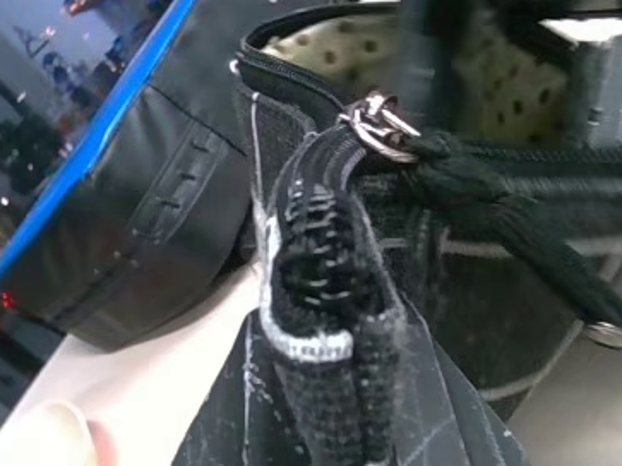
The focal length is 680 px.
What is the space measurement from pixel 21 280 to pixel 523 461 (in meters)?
0.426

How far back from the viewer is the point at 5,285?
1.481 ft

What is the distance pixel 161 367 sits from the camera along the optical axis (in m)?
0.410

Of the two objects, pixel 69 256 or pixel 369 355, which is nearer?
pixel 369 355

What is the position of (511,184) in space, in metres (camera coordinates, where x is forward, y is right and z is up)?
(0.099, 0.028, 0.007)

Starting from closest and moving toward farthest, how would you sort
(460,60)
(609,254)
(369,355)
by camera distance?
(369,355) → (609,254) → (460,60)

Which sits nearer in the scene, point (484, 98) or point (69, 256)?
point (484, 98)

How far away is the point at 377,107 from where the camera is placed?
0.303 ft

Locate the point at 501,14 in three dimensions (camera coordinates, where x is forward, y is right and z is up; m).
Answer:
(0.154, 0.041, 0.048)

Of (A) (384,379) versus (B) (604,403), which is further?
(B) (604,403)

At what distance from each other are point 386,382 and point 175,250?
33.7 cm

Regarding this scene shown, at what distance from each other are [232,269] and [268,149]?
30.1 centimetres

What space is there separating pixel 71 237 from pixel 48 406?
0.349ft

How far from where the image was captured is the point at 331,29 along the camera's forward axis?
17.3cm

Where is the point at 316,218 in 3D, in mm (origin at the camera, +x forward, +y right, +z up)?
(69, 0, 1)

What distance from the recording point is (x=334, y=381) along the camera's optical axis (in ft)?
0.198

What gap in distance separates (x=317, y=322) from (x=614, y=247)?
7.6 cm

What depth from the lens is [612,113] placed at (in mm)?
126

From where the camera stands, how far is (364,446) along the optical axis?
62mm

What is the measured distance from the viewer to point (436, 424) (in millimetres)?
69

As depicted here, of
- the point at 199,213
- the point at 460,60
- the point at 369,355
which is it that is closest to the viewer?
the point at 369,355

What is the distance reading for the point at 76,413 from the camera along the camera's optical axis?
367 millimetres

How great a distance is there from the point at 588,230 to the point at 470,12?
2.41 inches
